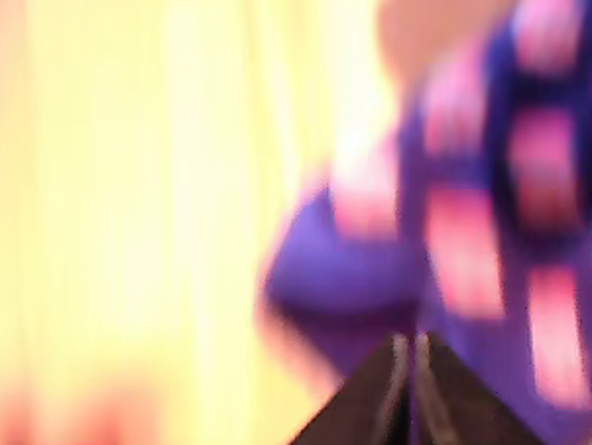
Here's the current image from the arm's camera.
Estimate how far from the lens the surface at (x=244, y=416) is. In this image, the depth of the surface at (x=244, y=416) is roughly 23.6 centimetres.
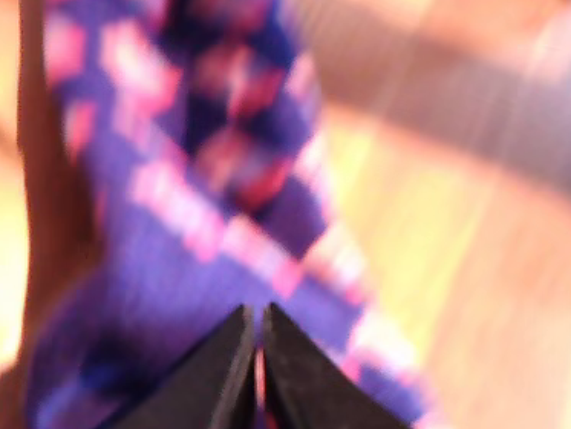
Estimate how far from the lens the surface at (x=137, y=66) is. In this image, the depth of the surface at (x=137, y=66) is roughly 18.0 centimetres.
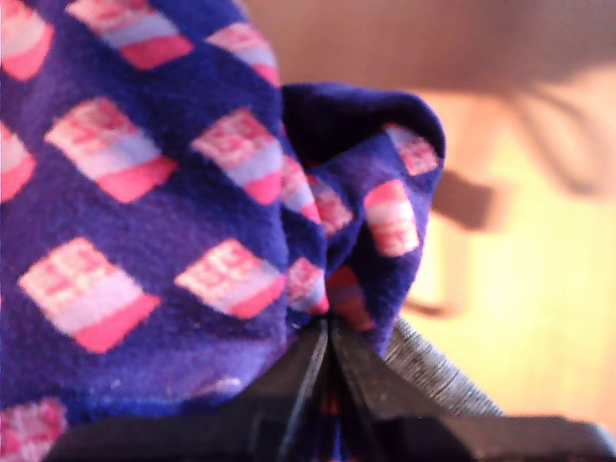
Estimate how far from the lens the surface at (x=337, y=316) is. In this image, the depth of the surface at (x=337, y=316) is roughly 11.9 centimetres.
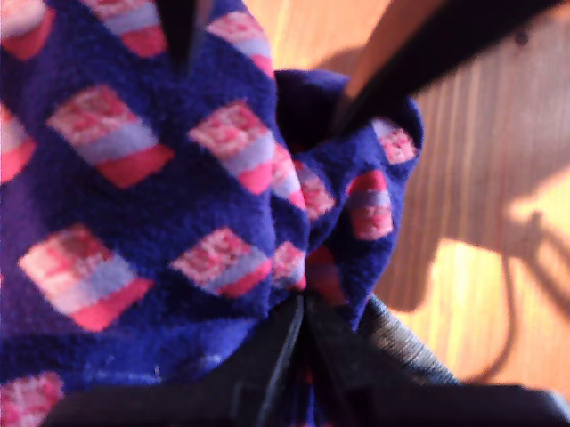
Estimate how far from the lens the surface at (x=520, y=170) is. In this image, the depth of the surface at (x=520, y=170) is roughly 15.6 centimetres.
